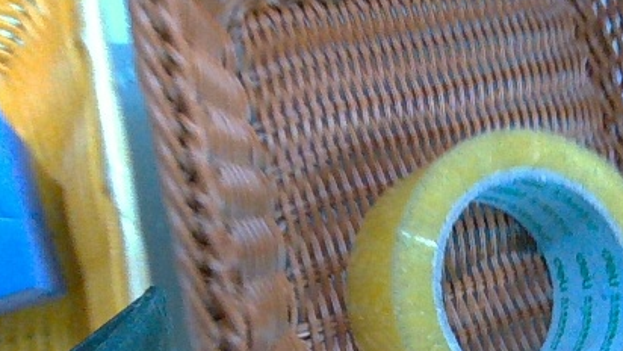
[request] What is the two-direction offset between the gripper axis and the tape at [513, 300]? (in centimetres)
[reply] Right by 6.0 cm, then down by 10.0 cm.
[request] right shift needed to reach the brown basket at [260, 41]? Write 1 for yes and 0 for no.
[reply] 0
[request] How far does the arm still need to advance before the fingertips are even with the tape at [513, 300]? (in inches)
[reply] 4.7 in.
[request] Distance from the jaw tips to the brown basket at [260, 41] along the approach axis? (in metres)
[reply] 0.170 m.
